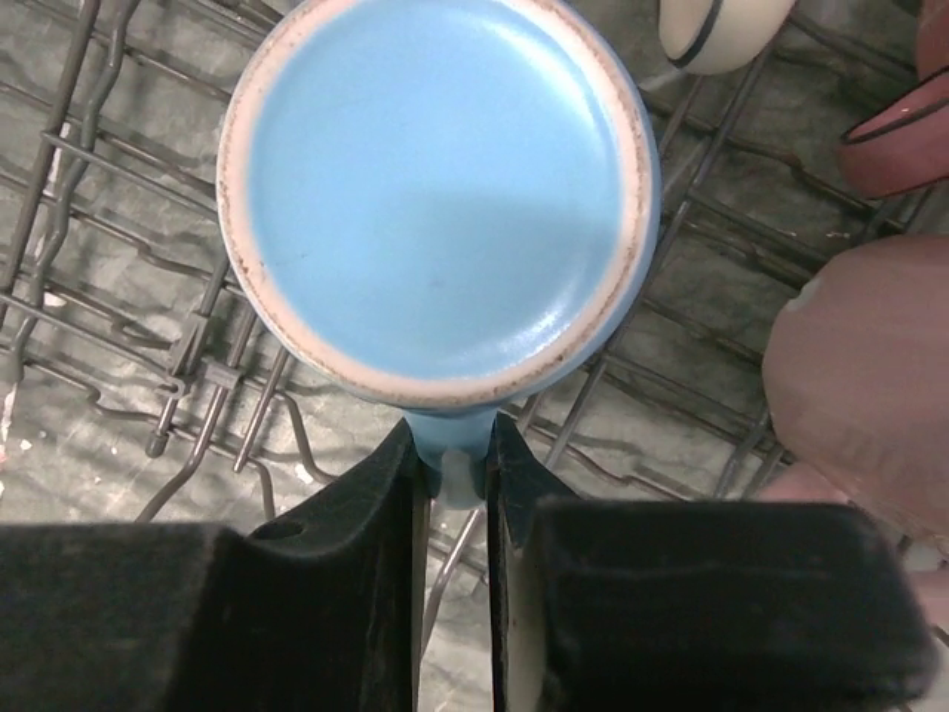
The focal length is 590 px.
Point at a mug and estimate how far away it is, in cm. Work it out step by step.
Pixel: (439, 166)
Opposite edges: (291, 352), (600, 38)
Apparent span = √((600 − 291)² + (352 − 38)²) = 441 px
Actual span ≈ 6.2 cm
Distance = focal length × actual span ÷ apparent span = 590 × 6.2 ÷ 441 = 8.3 cm
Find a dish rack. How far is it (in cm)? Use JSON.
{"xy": [212, 364], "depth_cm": 21.0}
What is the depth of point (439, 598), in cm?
22.6
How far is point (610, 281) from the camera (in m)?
0.083
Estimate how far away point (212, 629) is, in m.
0.030
